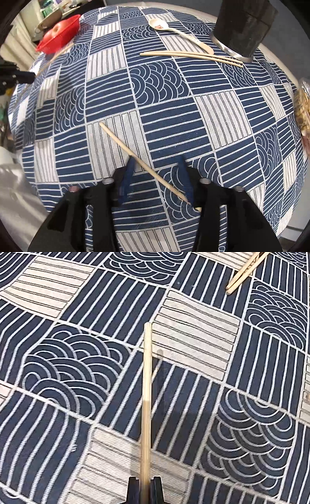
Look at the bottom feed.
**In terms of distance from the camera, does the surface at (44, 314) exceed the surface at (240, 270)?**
no

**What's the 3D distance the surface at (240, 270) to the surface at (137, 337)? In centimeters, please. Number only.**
14.8

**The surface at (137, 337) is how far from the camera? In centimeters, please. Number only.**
21.4

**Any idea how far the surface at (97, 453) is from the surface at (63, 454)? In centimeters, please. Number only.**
2.4

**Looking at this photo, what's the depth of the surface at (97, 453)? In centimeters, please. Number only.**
17.2

